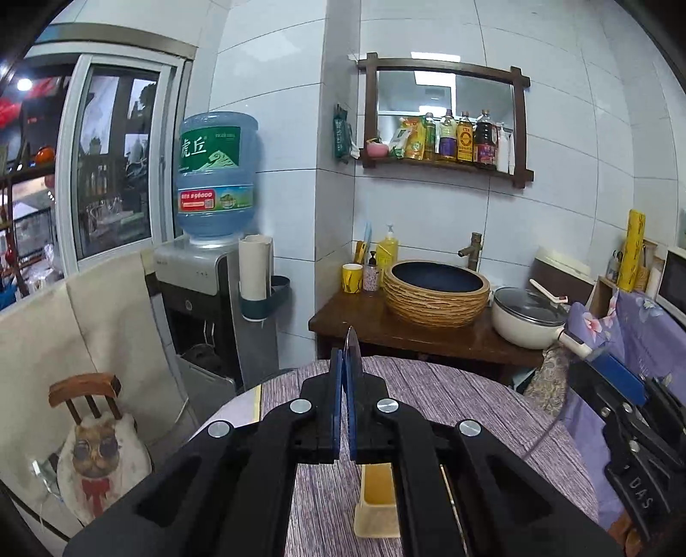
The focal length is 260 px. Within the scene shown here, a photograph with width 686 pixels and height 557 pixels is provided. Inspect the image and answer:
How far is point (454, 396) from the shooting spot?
524 millimetres

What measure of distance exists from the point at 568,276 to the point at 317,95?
106.7 cm

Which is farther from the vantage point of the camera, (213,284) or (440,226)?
(440,226)

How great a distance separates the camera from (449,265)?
39.79 inches

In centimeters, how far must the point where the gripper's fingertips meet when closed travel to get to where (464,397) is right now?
52.2

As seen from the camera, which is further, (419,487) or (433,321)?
(433,321)

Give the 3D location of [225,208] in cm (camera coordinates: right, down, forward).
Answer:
(-33.5, -22.4, 67.0)

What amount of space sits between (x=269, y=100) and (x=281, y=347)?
0.933 metres

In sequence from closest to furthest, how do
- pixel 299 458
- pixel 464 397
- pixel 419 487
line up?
pixel 419 487 → pixel 299 458 → pixel 464 397

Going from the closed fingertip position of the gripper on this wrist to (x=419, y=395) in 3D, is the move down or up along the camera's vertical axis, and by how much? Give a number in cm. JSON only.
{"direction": "down", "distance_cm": 20.5}

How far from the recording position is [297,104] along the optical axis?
2.238 ft

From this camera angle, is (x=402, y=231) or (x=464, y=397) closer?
(x=464, y=397)

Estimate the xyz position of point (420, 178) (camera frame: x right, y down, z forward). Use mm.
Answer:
(327, -463, 1018)

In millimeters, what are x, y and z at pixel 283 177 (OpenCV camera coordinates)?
(-195, -358, 783)

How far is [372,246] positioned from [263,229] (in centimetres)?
49.7

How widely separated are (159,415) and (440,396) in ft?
3.290

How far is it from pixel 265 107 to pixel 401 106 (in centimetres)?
58.7

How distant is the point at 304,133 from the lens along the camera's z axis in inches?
28.03

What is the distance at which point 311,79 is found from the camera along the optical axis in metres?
0.637

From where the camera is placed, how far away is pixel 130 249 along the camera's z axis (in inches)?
25.76

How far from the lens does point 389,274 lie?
0.862 meters

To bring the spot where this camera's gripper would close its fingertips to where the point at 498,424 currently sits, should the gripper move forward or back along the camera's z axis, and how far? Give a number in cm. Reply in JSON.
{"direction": "forward", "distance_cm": 29.6}

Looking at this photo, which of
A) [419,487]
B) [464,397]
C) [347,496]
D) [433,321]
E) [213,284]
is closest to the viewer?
[419,487]

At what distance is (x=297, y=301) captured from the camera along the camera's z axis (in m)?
0.923

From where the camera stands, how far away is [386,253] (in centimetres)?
108.9

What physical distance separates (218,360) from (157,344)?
0.816ft

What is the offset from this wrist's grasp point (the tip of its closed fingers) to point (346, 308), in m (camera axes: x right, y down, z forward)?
(0.009, 0.039, 0.820)
